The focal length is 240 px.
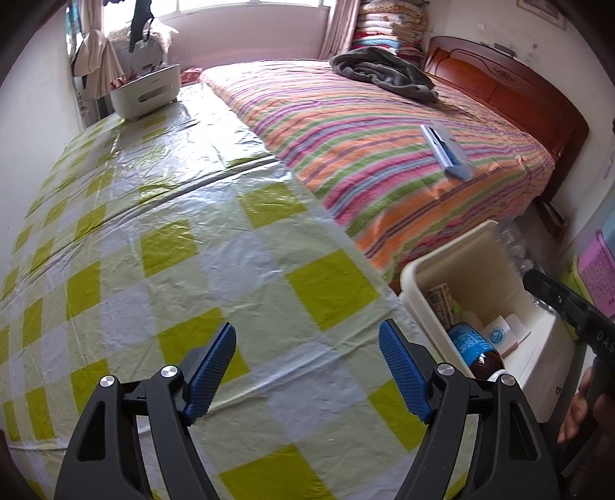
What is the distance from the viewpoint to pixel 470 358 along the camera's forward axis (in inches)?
6.54

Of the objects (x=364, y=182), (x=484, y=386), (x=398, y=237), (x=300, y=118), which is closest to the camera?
(x=484, y=386)

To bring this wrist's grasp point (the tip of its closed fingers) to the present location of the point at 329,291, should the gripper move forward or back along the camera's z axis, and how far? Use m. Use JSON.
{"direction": "forward", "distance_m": 0.051}

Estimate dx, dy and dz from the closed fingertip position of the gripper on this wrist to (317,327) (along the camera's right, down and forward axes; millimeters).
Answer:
(7, 13, 33)

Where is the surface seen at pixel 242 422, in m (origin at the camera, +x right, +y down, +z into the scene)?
(-0.041, 0.102, 0.120)

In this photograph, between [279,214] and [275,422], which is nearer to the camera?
[275,422]

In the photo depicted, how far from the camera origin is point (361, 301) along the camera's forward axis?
0.18 metres

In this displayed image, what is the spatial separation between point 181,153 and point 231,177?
0.418 feet

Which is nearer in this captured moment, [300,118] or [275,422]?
[275,422]

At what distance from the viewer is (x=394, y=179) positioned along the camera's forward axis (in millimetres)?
270

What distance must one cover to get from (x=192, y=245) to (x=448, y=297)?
29.0 cm

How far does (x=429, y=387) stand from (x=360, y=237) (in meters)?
0.20

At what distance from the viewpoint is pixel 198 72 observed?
54.39 inches

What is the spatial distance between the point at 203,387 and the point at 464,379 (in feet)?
0.32

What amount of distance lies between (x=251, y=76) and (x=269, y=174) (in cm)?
70.8

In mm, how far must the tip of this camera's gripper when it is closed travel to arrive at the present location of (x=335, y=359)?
42

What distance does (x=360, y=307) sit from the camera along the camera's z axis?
6.87 inches

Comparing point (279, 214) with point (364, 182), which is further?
point (364, 182)

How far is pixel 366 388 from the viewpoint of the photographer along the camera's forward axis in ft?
0.46

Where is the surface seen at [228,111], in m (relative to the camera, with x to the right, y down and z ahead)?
(-0.166, -0.317, 0.407)

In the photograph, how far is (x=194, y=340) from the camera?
0.15 m

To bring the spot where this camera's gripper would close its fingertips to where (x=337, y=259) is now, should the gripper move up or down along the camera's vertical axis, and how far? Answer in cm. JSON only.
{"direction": "up", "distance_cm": 3.7}

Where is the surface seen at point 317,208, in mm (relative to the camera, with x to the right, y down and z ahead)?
(10, -54, 236)

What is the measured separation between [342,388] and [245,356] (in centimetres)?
6.8

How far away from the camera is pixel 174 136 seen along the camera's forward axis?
0.34m

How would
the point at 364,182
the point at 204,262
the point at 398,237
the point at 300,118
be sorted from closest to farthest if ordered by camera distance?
the point at 204,262 < the point at 398,237 < the point at 364,182 < the point at 300,118

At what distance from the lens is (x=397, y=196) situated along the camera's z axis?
0.26 meters
